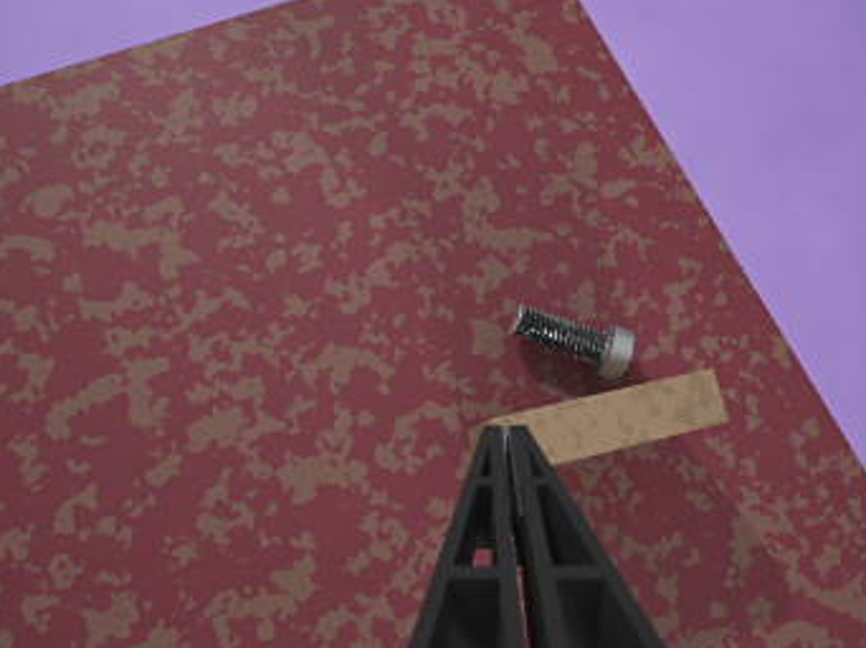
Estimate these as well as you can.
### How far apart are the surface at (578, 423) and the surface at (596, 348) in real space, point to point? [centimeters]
4.8 cm

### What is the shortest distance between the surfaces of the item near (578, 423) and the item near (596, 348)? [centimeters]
0.5 cm

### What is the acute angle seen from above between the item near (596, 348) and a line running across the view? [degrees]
18 deg

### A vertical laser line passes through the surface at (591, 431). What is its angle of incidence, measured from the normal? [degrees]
0 deg

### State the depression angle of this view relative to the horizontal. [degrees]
75 deg

